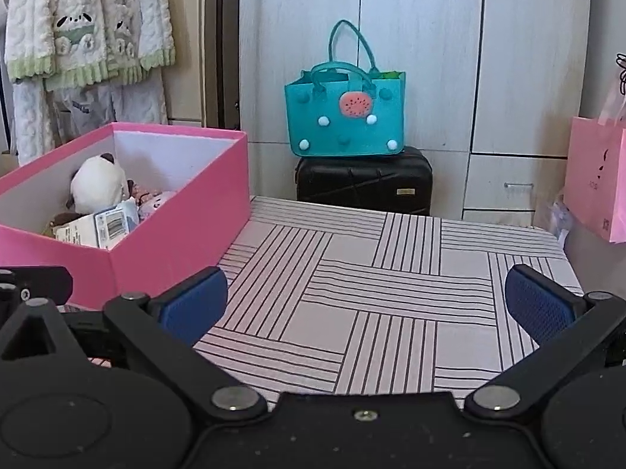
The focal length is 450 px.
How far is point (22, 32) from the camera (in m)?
0.786
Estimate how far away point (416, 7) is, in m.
1.194
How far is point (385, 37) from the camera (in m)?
1.225
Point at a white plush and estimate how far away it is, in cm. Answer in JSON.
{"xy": [98, 181], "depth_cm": 42.9}
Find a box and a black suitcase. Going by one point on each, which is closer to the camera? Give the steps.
Box: at (170, 235), depth ≈ 32.8 cm
Black suitcase: at (364, 181), depth ≈ 112.6 cm
Comparison: 32.8 < 112.6
Answer: box
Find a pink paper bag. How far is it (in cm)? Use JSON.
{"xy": [606, 181], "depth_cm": 92.7}
